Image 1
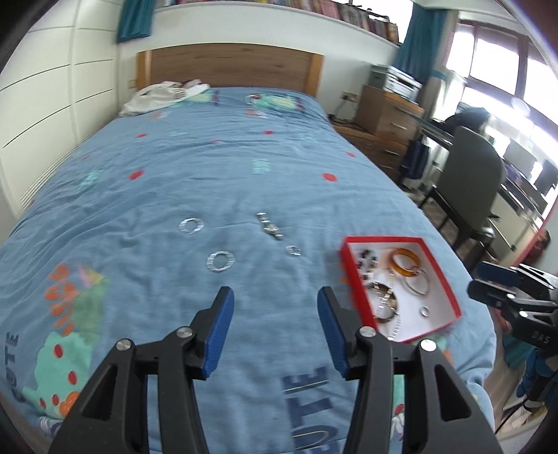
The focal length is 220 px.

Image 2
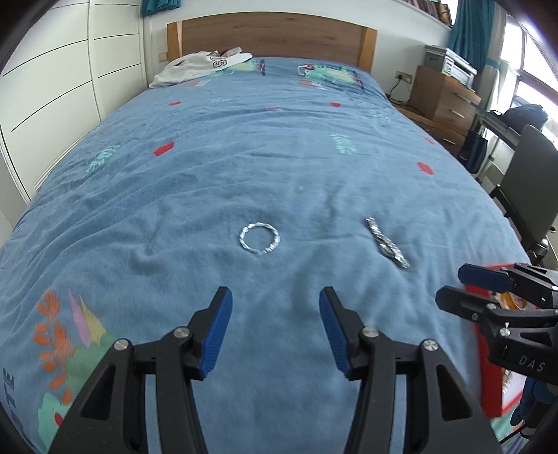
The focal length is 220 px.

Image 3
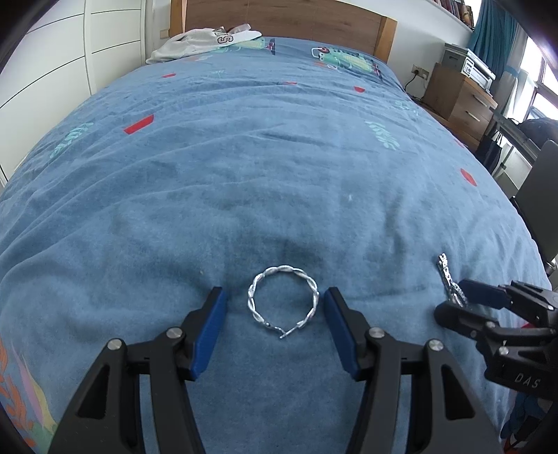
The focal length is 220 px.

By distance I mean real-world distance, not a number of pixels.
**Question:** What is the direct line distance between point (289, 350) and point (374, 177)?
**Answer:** 0.170 meters

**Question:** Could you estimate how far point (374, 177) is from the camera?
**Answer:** 0.187 meters

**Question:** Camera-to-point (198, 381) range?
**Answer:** 0.082 meters

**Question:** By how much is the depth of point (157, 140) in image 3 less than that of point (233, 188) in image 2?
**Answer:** 0.083 meters

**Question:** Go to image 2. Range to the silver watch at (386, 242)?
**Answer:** 0.228 meters

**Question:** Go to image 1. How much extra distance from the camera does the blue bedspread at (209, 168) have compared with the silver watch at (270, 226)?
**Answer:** 0.127 meters

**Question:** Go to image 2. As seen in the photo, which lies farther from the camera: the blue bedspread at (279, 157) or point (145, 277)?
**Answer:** the blue bedspread at (279, 157)

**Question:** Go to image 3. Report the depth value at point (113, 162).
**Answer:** 0.158 meters

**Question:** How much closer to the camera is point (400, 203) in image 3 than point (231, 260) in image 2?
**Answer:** 0.033 meters

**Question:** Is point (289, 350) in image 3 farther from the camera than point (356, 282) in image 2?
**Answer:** no

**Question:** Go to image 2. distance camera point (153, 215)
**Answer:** 0.232 meters

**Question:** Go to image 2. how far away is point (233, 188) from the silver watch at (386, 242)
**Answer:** 0.201 meters

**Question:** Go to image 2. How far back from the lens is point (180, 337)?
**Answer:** 0.071 meters

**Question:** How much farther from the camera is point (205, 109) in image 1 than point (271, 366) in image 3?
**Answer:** 0.941 meters

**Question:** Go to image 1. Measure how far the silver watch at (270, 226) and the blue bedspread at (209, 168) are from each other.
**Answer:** 0.266 meters

